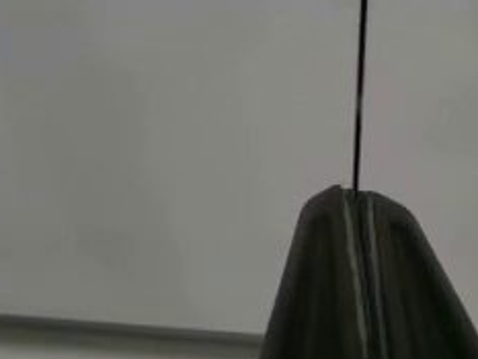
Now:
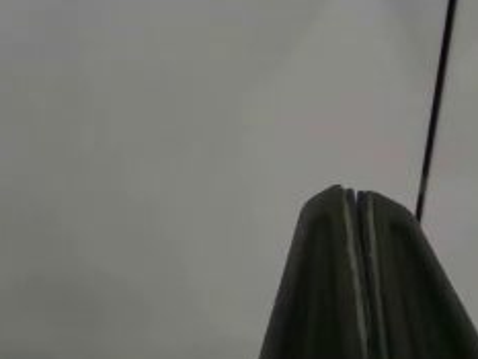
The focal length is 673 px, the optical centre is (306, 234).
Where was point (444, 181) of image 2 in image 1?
[380, 98]
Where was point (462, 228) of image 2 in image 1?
[401, 145]
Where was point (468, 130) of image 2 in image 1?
[396, 46]
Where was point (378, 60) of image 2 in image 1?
out of view
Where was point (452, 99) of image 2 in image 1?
[379, 17]
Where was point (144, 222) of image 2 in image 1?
[120, 144]
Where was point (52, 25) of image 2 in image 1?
out of view
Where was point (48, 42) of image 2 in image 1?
out of view
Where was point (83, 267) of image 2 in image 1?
[67, 192]
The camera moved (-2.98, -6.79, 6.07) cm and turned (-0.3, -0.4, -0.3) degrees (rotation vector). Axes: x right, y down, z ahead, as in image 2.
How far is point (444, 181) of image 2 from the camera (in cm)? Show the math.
Same point in image 1: (380, 98)
Lens distortion: small
With the camera's turn undone = (380, 98) rotated by (0.3, 0.4, 0.3) degrees = (386, 95)
Parallax in y = 95 - 181 = -86 px
Pixels from centre = 95 - 234 = -139 px
Depth = (focal length * move down - pixels from centre * move ahead) / parallax = (673 * (-6.79) - (-139) * 6.07) / (-86) = (-4569.67 - (-843.73)) / (-86) = -3725.94 / (-86) = 43.3 cm
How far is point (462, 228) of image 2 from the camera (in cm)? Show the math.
Same point in image 1: (401, 145)
Lens distortion: small
With the camera's turn undone = (401, 145) rotated by (0.3, 0.4, 0.3) degrees = (406, 142)
Parallax in y = 142 - 228 = -86 px
Pixels from centre = 142 - 234 = -92 px
Depth = (focal length * move down - pixels from centre * move ahead) / parallax = (673 * (-6.79) - (-92) * 6.07) / (-86) = (-4569.67 - (-558.44)) / (-86) = -4011.23 / (-86) = 46.6 cm
